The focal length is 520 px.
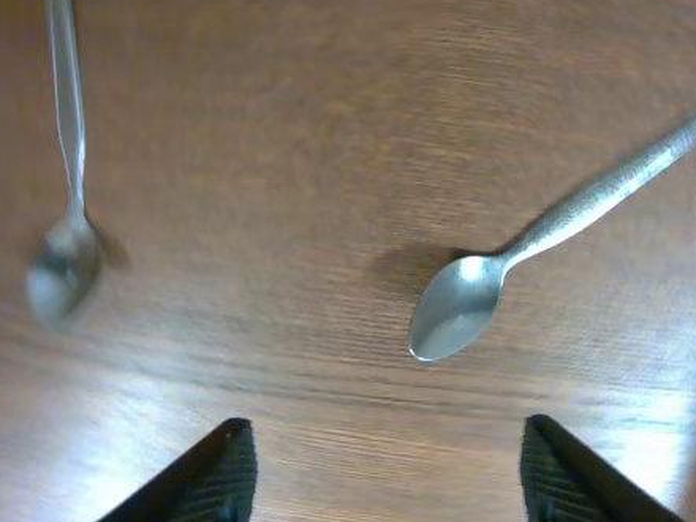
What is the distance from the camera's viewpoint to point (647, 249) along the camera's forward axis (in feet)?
0.576

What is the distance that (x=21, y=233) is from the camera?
0.704 ft

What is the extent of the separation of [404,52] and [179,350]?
0.484ft

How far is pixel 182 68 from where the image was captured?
183mm

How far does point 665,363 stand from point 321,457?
14.7cm

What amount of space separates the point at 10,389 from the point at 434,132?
0.217 m

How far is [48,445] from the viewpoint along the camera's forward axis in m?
0.248

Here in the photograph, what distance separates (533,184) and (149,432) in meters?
0.195

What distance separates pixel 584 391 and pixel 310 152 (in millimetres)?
141

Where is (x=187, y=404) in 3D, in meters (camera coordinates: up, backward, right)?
(-0.062, -0.229, -0.069)

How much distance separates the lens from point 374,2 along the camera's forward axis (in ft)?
0.545

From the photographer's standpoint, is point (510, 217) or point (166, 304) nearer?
point (510, 217)

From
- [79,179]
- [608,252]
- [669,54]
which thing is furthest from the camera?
[79,179]

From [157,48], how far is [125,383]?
139 millimetres

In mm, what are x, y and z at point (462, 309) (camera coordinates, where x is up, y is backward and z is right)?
(-18, -189, 43)

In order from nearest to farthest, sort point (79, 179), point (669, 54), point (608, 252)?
point (669, 54)
point (608, 252)
point (79, 179)

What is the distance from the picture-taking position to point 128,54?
0.185 meters

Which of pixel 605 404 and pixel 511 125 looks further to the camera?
pixel 605 404

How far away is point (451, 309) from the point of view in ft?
0.621

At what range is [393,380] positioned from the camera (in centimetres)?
20.9

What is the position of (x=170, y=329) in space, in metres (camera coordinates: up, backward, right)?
(-0.028, -0.218, -0.073)

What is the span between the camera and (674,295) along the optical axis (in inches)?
7.05
